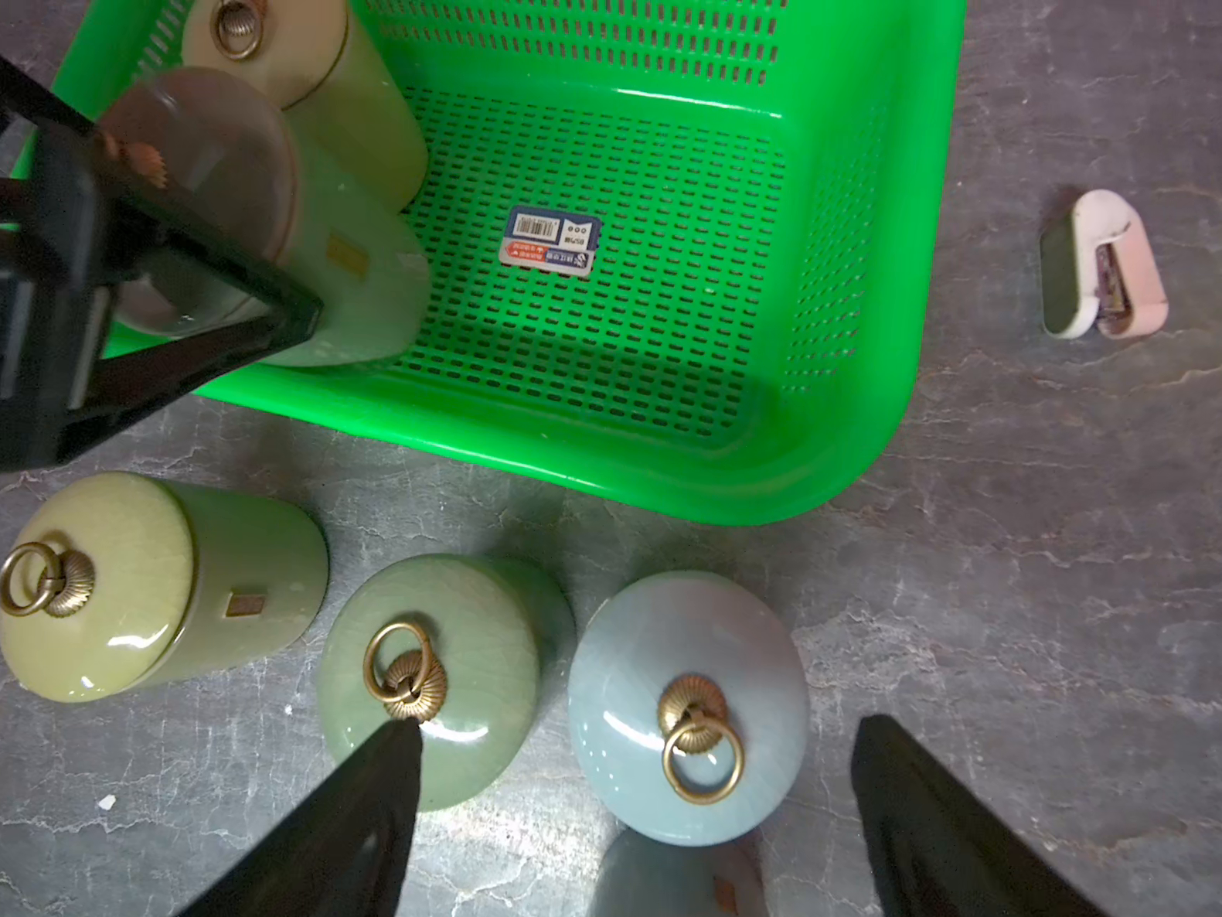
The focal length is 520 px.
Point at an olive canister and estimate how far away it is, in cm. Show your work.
Location: (449, 639)
Opposite edges: (340, 613), (535, 720)
Size in the image = √((535 − 340)² + (720 − 613)²) = 222 px
True size ≈ 7.8 cm
Depth = focal length × true size ÷ size in the image = 520 × 7.8 ÷ 222 = 18.3 cm
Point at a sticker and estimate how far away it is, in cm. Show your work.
Location: (553, 240)
Opposite edges: (506, 233), (596, 248)
Size in the image = √((596 − 506)² + (248 − 233)²) = 91 px
True size ≈ 5.5 cm
Depth = focal length × true size ÷ size in the image = 520 × 5.5 ÷ 91 = 31.4 cm
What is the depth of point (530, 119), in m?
0.320
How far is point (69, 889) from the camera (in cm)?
26.0
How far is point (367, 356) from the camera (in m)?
0.244
